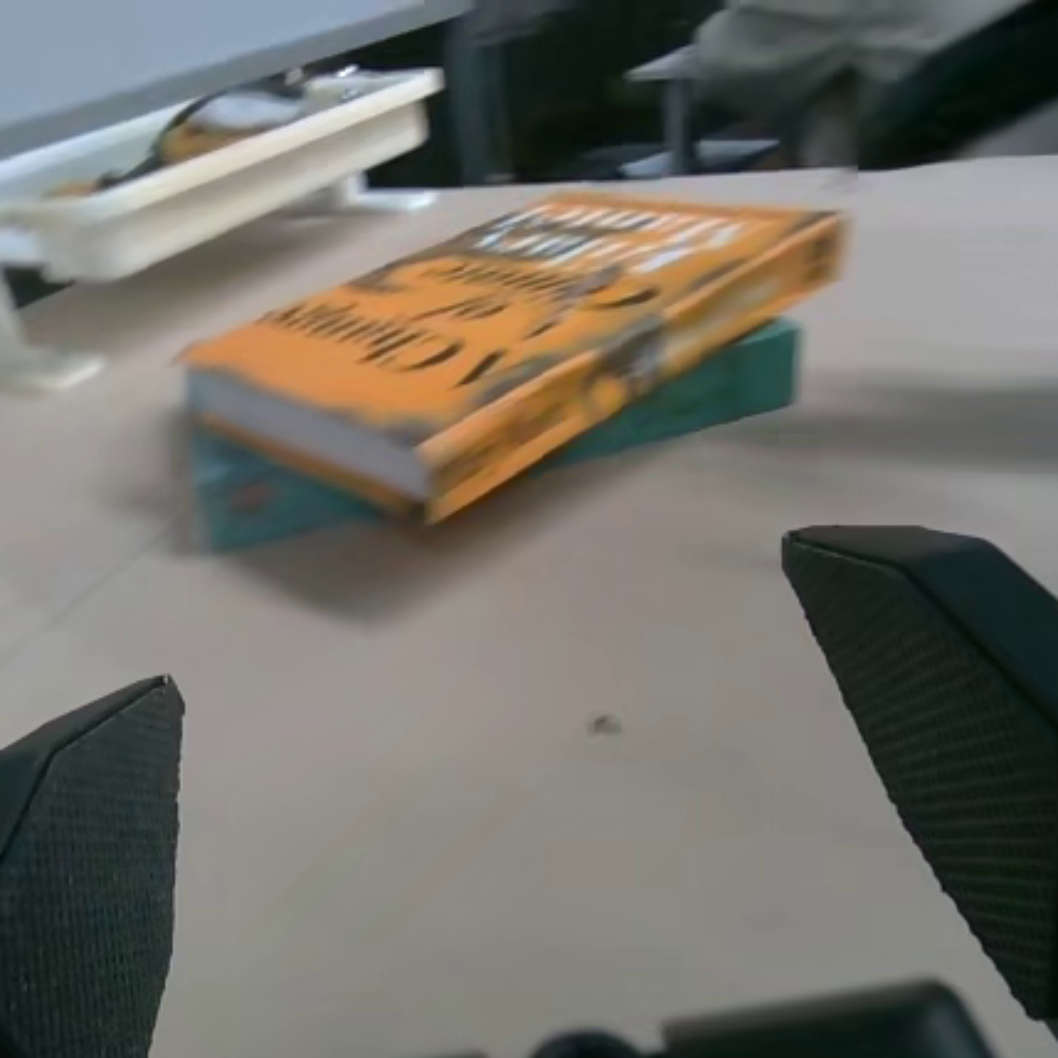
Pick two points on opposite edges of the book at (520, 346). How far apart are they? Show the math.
True span ≈ 23.3 cm
Opposite edges: (262, 453), (839, 216)
Apparent span = √((839 − 262)² + (453 − 216)²) = 624 px
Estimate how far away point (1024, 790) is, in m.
0.07
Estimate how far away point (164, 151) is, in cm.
64.9
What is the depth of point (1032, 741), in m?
0.07
